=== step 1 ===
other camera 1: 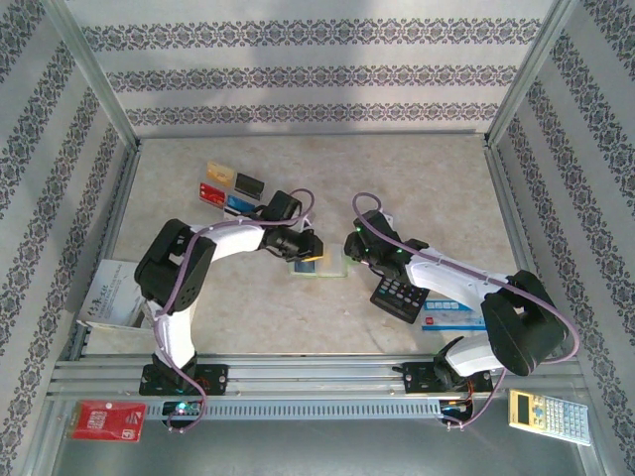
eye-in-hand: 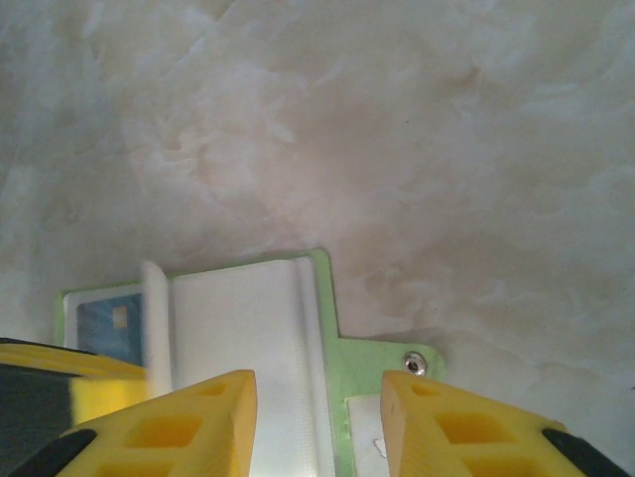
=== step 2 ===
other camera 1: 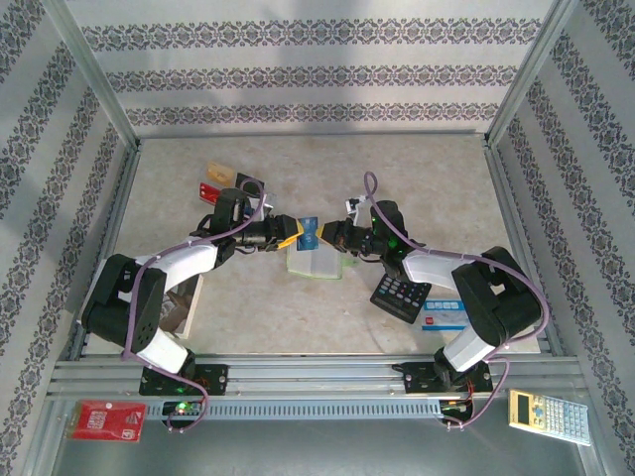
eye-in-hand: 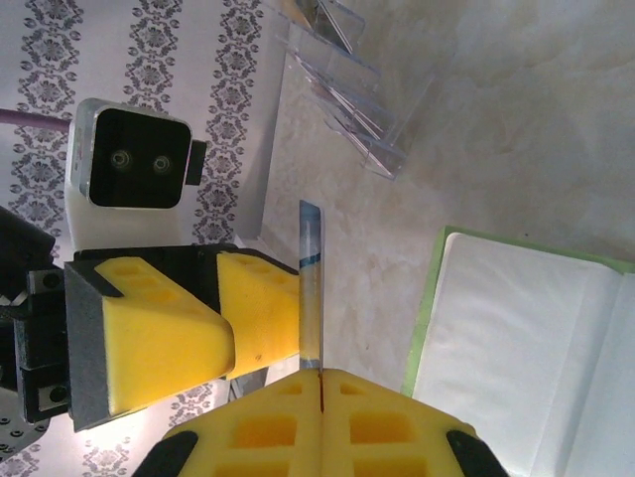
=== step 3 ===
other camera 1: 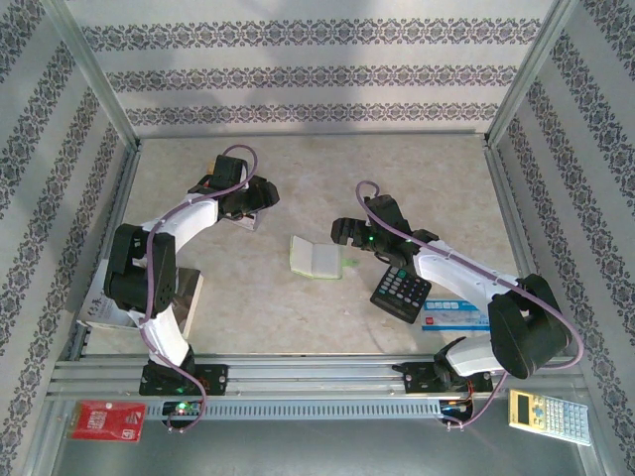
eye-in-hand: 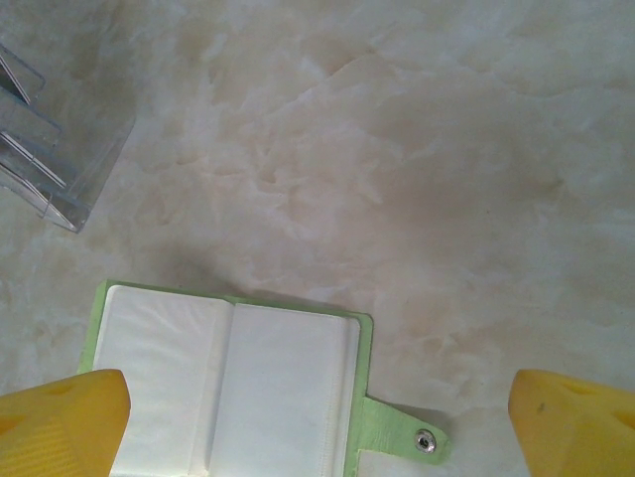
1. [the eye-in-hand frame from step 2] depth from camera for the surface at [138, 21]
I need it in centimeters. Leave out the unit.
60.1
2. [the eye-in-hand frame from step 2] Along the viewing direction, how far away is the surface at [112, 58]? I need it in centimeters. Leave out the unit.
59.4
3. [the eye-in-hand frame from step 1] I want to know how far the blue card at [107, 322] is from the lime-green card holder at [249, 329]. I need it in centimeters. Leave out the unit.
9.2
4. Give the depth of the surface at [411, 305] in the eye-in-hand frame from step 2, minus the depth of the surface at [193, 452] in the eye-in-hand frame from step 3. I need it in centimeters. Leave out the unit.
5.6
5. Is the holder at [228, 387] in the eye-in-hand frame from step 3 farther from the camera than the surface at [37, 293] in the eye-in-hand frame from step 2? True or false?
True
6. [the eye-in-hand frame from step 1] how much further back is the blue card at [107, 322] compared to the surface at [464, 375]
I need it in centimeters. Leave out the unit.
6.3
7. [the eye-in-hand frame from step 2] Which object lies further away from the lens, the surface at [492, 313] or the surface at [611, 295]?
surface at [492, 313]
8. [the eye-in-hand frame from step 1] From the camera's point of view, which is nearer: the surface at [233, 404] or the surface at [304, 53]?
surface at [233, 404]
